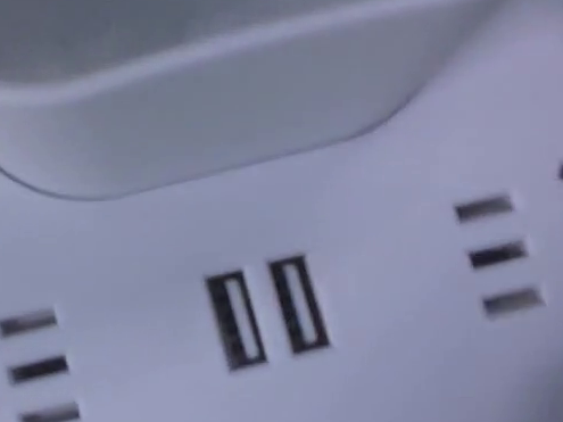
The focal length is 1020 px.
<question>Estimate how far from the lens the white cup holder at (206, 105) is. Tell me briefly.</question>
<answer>96 millimeters.</answer>
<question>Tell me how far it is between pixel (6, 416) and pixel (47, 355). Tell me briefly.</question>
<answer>Around 9 millimeters.</answer>
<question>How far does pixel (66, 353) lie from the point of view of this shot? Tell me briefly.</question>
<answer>It's about 130 millimeters away.</answer>
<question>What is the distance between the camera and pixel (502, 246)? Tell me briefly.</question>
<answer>Roughly 139 millimeters from the viewpoint.</answer>
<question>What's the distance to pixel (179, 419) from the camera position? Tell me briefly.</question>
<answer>Maybe 131 millimeters.</answer>
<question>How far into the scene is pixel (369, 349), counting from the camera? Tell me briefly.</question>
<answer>Roughly 135 millimeters.</answer>
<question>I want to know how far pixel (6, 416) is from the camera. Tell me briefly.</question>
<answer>That's 128 millimeters.</answer>
